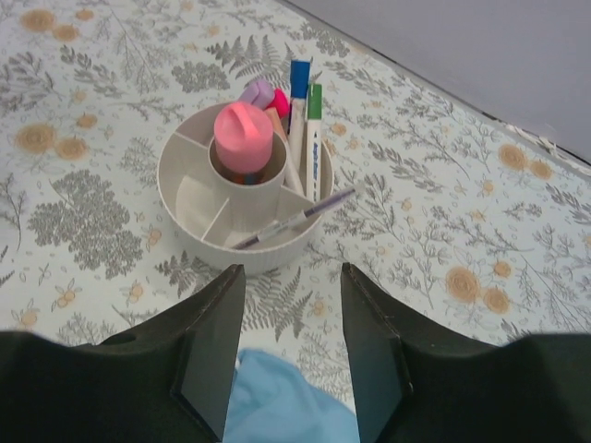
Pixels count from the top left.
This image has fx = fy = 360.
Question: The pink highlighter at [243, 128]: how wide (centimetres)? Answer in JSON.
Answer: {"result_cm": 3.9}

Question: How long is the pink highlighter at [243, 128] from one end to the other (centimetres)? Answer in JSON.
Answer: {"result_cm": 6.2}

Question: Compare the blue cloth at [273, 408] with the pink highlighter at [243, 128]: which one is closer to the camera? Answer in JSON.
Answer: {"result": "pink highlighter"}

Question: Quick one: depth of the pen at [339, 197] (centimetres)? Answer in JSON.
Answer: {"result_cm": 29.0}

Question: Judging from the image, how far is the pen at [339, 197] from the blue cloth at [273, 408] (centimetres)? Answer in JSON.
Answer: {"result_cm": 18.6}

